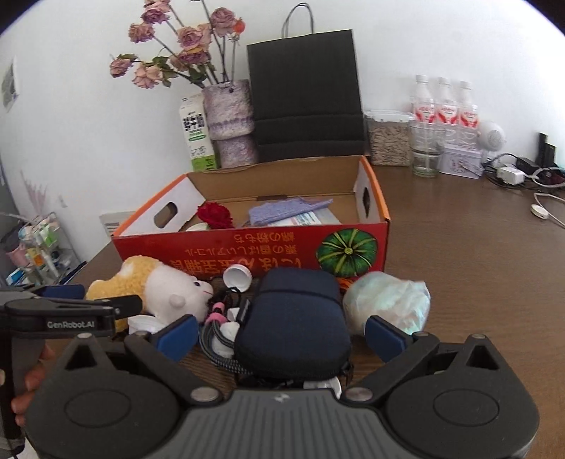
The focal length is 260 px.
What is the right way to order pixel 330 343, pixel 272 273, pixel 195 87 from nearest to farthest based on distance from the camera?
pixel 330 343, pixel 272 273, pixel 195 87

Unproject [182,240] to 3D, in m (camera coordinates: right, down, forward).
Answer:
(-0.110, -0.015, 0.272)

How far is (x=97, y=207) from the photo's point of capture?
3.535 ft

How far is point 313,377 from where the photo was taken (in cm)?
13.5

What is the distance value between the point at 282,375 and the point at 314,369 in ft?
0.061

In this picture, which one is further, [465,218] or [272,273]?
[465,218]

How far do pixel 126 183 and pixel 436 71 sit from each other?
45.88 inches

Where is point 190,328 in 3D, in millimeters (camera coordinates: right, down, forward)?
(-44, 35, 117)

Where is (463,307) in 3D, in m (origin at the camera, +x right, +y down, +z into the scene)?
(0.179, 0.052, 0.213)

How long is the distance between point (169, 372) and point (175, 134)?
2.916 ft

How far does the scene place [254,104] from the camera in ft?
1.801

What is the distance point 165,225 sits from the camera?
1.261 feet

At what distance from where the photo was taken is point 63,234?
4.307ft

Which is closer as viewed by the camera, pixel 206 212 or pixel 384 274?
pixel 384 274

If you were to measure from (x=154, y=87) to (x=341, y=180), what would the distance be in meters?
0.722

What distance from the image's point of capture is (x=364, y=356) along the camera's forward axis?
0.647ft

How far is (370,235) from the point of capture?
0.230 meters

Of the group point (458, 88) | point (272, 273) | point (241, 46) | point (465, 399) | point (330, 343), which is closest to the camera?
point (465, 399)

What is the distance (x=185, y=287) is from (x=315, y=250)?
129mm

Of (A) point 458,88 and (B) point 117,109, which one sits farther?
(B) point 117,109

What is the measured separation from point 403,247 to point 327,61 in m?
0.432

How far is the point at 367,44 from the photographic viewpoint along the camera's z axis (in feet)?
1.539

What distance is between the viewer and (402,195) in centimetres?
42.6
